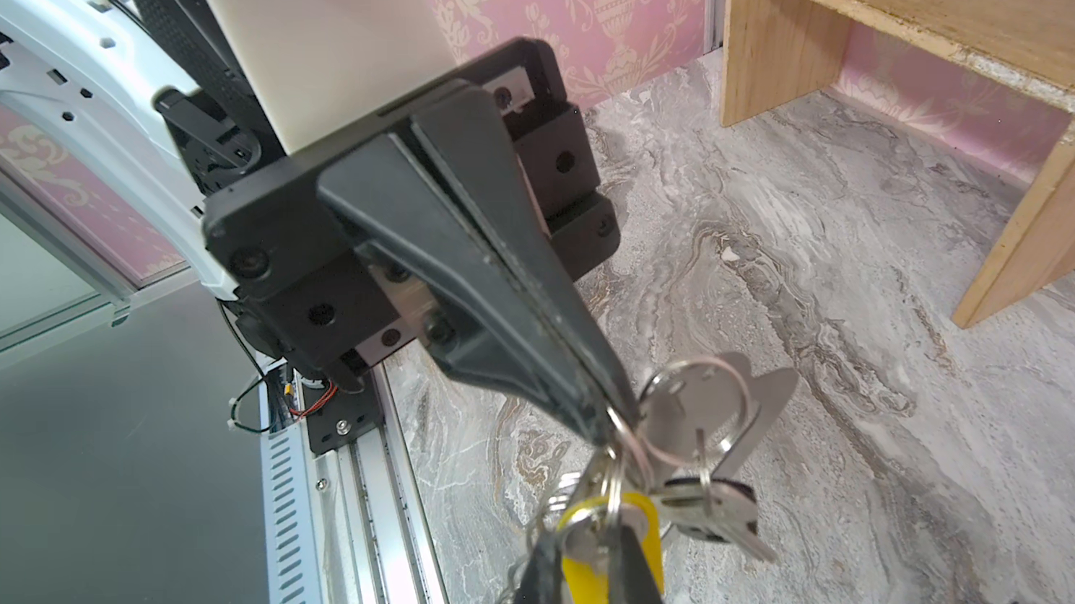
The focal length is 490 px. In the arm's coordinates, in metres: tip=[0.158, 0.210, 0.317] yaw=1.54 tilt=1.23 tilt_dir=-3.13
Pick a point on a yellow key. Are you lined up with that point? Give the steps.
Yellow key: at (586, 556)
Where the gripper would land if it went straight down: (577, 554)
Error right in the image ≈ 0.002 m
Error up in the image ≈ -0.002 m
Image right, in the arm's axes = (cos(yaw), sin(yaw)) = (cos(1.54), sin(1.54)) = (0.031, 1.000)
Image up, in the arm's axes = (-sin(yaw), cos(yaw)) = (-1.000, 0.031)
Move = error right × image right + error up × image up = 0.002 × (0.031, 1.000) + (-0.002) × (-1.000, 0.031) = (0.002, 0.002) m
Target = tip + move = (0.158, 0.210) + (0.002, 0.002) = (0.160, 0.212) m
Distance to move = √(0.002² + 0.002²) = 0.003 m
Lined up (within 0.02 m)? 0.003 < 0.02, so yes
